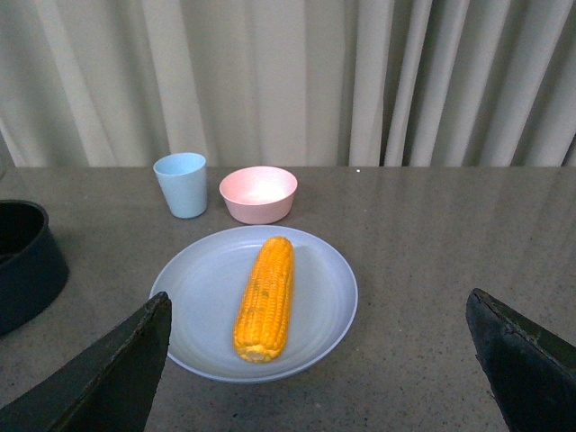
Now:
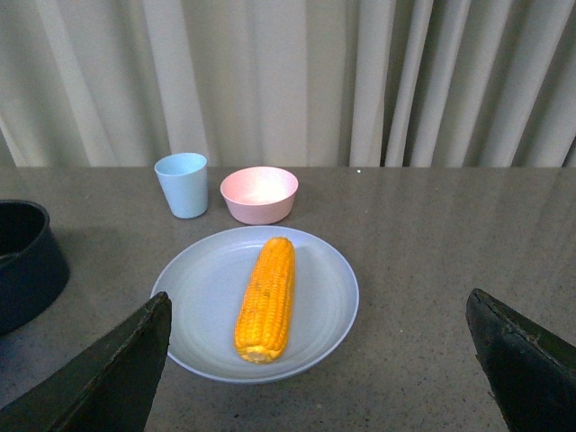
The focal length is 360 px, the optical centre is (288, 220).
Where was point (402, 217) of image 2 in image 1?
[401, 216]
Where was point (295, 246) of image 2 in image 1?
[294, 245]
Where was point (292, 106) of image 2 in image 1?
[292, 106]
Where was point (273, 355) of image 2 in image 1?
[271, 354]
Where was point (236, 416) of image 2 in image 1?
[234, 415]
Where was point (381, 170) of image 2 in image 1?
[380, 169]
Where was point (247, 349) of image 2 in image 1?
[246, 349]
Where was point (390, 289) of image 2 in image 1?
[389, 288]
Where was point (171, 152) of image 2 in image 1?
[170, 152]
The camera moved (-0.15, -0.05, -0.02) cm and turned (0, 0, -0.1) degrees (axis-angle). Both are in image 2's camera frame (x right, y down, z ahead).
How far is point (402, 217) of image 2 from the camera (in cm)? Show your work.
In image 1: (401, 216)
Lens distortion: small
Without the rotation = (401, 216) rotated by (0, 0, 0.1) degrees = (401, 216)
Disparity in x = 401 - 402 = -1 px, too small to triangulate
Depth ≈ 56.1 cm
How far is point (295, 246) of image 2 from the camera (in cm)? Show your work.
In image 1: (294, 245)
Lens distortion: small
Without the rotation = (294, 245) rotated by (0, 0, 0.1) degrees = (294, 245)
Disparity in x = 294 - 295 = -1 px, too small to triangulate
Depth ≈ 47.8 cm
